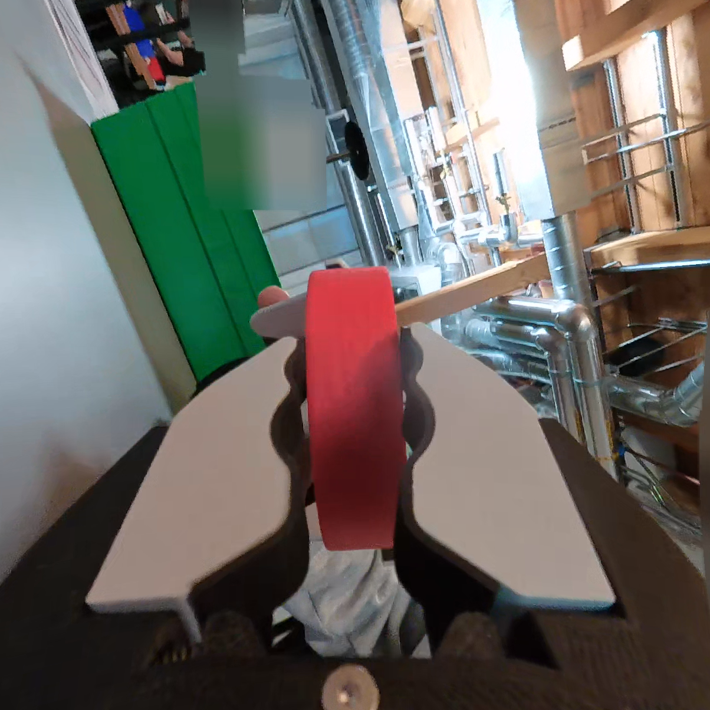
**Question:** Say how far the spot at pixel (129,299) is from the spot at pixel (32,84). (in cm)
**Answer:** roughly 13.3 cm

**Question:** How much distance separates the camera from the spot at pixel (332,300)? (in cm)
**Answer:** roughly 13.2 cm

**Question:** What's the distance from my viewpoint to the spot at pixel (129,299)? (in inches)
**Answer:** roughly 12.2 in

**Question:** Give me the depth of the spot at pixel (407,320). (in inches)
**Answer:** roughly 128.9 in

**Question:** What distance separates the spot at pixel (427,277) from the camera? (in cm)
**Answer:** roughly 474.9 cm

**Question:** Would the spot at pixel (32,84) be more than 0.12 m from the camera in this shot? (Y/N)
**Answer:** Y

